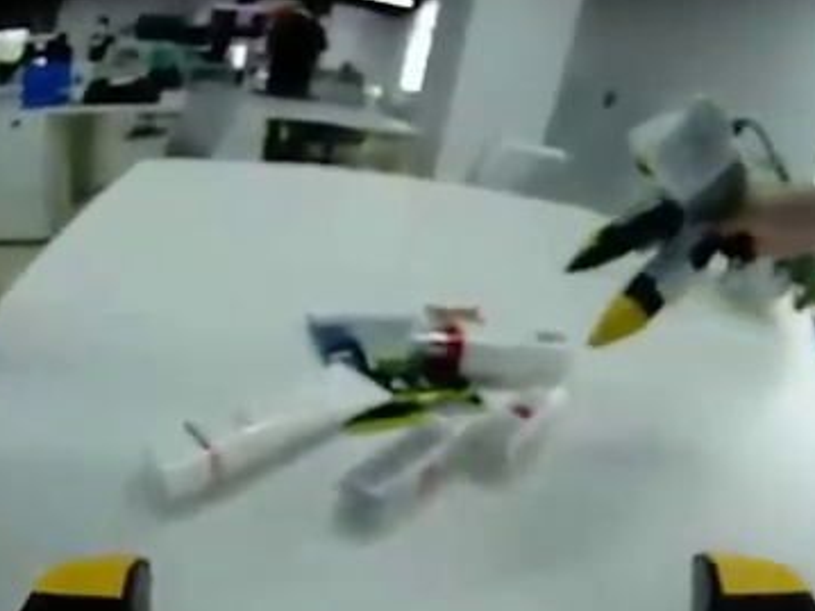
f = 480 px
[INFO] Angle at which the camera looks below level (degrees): 26
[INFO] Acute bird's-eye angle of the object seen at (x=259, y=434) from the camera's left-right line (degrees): 50
